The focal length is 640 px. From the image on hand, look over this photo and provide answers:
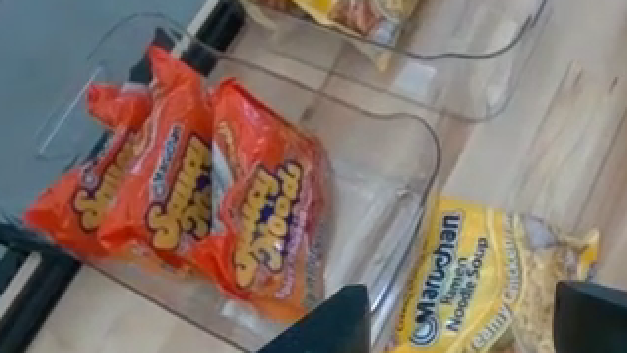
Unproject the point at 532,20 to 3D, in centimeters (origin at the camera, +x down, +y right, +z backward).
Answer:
(-12.7, 17.9, -51.0)

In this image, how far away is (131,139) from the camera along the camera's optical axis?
0.440m

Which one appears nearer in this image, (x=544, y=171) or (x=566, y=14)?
(x=544, y=171)

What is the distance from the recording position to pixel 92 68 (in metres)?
1.727

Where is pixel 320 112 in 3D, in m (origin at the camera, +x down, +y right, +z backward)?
(-0.052, 0.008, -0.526)

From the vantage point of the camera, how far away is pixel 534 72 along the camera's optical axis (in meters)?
0.493

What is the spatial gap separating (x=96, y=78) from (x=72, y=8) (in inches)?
59.22

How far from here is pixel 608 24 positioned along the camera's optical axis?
49.3cm

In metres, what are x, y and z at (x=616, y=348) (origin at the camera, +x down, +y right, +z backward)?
(0.022, 0.038, -0.075)

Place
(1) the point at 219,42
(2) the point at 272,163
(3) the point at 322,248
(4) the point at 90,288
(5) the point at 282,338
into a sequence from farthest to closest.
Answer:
(1) the point at 219,42 > (4) the point at 90,288 > (3) the point at 322,248 > (2) the point at 272,163 > (5) the point at 282,338

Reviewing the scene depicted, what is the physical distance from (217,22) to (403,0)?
16.1 centimetres

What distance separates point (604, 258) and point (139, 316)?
0.341 m

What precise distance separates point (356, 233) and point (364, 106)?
107mm

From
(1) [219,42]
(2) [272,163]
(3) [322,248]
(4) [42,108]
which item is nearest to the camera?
(2) [272,163]

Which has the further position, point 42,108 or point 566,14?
point 42,108

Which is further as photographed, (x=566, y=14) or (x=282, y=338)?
(x=566, y=14)

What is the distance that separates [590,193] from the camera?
44.4 centimetres

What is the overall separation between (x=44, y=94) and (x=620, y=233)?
1.603 meters

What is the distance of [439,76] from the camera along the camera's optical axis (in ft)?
1.681

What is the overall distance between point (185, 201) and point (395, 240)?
151 millimetres

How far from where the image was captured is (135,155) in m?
0.422

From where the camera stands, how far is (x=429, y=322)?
0.393 m

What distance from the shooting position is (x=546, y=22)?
1.663 ft
